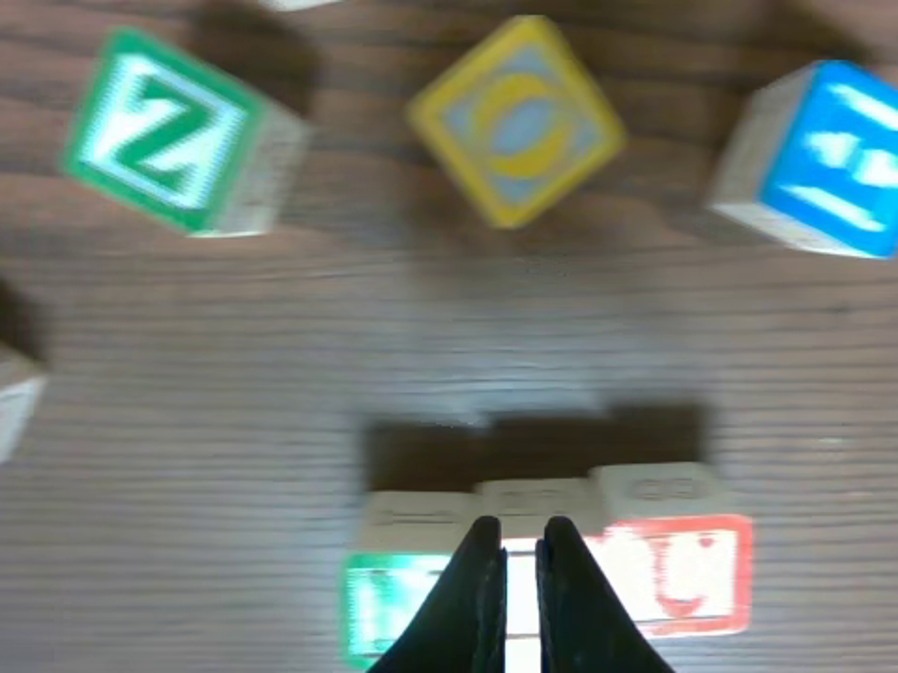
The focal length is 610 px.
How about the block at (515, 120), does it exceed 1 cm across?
Yes
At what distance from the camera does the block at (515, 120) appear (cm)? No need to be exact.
12
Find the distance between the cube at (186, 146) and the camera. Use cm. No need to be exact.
11
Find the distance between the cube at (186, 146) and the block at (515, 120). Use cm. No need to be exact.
6
